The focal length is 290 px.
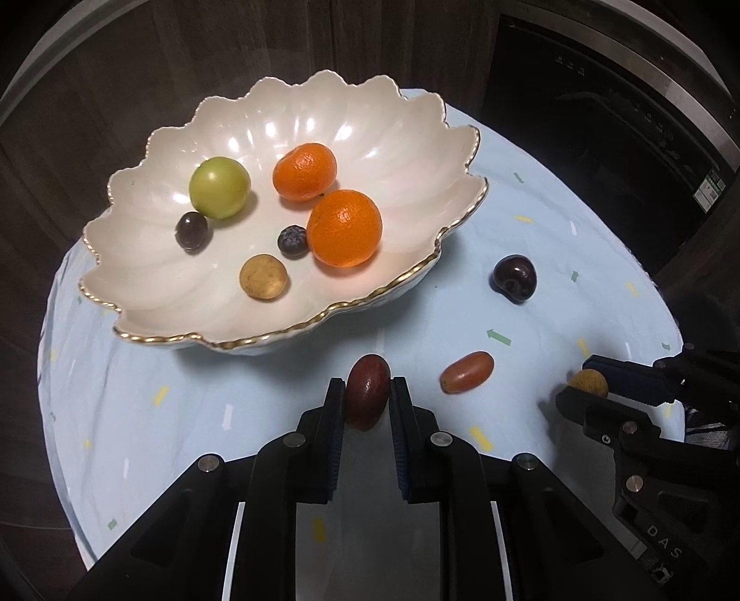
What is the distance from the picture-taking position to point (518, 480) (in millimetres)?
58

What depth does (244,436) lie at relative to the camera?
134mm

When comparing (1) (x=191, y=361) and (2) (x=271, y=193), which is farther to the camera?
(2) (x=271, y=193)

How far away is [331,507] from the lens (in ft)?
0.389

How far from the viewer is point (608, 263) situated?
175 millimetres

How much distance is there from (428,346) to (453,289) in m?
0.042

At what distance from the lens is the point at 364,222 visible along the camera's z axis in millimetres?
146

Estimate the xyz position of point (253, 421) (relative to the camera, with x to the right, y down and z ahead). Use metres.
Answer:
(-0.061, 0.058, 0.138)

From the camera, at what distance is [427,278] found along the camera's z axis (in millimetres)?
175

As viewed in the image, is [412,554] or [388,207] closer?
[412,554]

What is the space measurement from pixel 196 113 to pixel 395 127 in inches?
7.79

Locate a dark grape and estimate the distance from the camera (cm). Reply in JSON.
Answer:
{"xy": [191, 230], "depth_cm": 16.7}

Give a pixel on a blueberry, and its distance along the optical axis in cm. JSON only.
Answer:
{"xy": [292, 241], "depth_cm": 16.8}

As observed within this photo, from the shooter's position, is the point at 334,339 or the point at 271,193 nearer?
the point at 334,339

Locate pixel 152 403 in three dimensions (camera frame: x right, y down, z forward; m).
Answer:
(-0.136, 0.057, 0.138)

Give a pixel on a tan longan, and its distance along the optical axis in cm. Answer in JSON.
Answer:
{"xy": [264, 277], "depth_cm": 14.8}

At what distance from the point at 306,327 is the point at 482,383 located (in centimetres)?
10.4

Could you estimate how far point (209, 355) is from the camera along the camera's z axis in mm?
154

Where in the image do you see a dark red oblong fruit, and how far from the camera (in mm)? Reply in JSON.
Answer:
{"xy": [368, 389], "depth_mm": 113}

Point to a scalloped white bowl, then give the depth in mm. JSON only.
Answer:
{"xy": [407, 139], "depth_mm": 202}

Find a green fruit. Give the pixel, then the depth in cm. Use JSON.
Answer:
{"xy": [220, 187], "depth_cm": 16.5}

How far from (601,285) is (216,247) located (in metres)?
0.298

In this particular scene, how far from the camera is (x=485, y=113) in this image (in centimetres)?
57.4
